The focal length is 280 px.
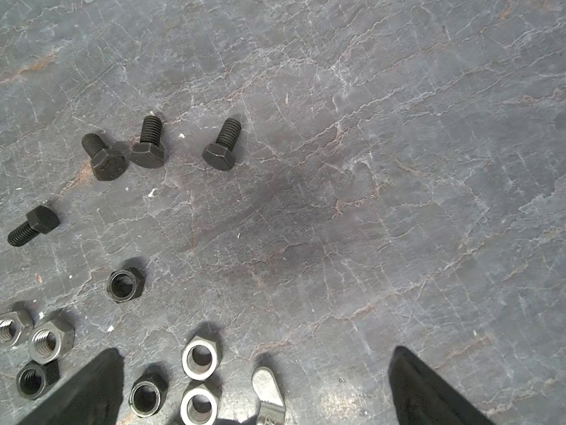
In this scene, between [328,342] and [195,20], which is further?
[195,20]

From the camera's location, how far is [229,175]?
207mm

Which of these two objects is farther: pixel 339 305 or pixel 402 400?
pixel 339 305

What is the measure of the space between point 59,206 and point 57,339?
0.09 m

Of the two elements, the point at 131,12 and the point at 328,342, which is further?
the point at 131,12

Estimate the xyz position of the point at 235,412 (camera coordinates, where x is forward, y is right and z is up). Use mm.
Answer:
(183, -32, -124)

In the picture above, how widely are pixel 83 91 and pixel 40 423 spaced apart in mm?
230

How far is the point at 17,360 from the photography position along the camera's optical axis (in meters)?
0.18

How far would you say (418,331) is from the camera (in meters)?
0.20

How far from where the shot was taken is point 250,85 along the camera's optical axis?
217mm

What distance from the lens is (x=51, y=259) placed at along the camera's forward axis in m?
0.19

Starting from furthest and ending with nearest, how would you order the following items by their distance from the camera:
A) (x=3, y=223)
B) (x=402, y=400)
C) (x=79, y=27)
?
(x=79, y=27), (x=3, y=223), (x=402, y=400)

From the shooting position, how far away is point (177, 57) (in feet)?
0.71

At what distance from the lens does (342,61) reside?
0.736ft

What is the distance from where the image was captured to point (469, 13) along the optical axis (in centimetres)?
23.6

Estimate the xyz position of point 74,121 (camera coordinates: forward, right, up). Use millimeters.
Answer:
(205, -167, 68)

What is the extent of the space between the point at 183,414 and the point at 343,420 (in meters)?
0.10

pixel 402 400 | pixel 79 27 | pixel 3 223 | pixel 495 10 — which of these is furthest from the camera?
pixel 495 10

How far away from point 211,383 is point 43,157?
0.671ft

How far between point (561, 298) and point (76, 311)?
336 mm

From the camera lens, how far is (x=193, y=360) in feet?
0.60

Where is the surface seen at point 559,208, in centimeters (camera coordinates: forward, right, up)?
(21.7, 19.3, 0.2)

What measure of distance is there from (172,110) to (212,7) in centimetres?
9.0
